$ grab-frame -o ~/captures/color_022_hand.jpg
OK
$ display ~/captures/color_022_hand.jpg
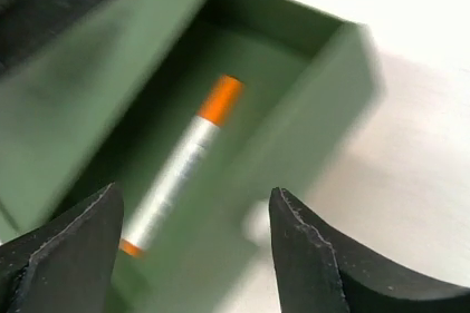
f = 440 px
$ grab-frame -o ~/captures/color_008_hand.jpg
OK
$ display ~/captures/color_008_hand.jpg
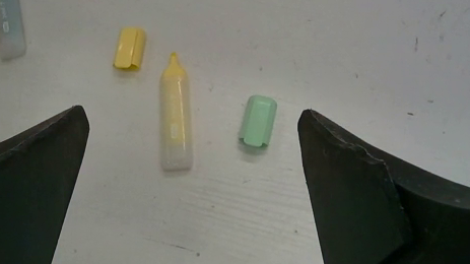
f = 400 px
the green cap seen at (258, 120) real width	2.5 cm
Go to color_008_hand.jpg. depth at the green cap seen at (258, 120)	31.6 cm
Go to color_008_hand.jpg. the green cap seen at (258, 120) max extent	4.3 cm
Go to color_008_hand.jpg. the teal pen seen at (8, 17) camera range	37.7 cm
